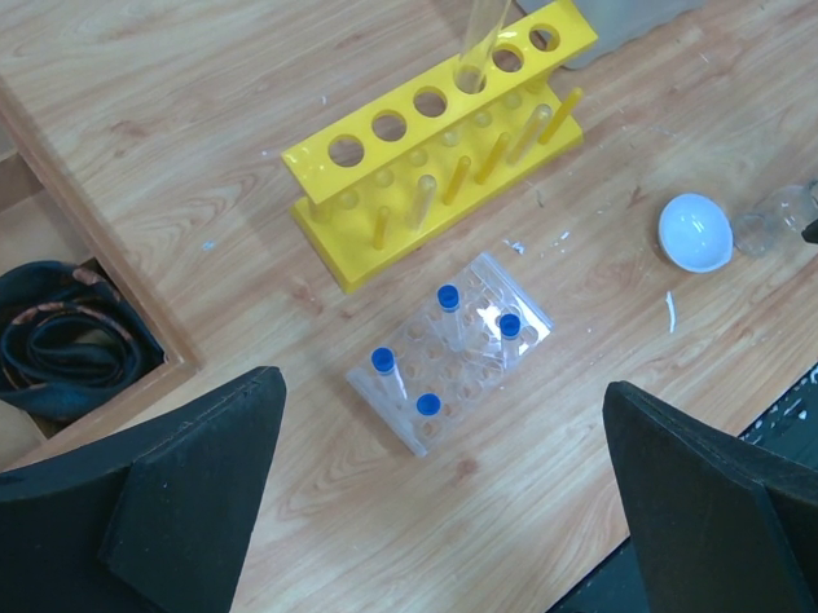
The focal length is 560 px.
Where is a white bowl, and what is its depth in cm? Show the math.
Position in the image: (694, 226)
Edge pixels: (696, 194), (696, 272)
Size in pixels = 272 - 194 = 78 px
True size ≈ 6.4 cm
Depth = focal length × true size / size in pixels = 560 × 6.4 / 78 = 45.9 cm
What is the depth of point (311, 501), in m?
0.383
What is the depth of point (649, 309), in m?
0.451
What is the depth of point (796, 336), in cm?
46.8
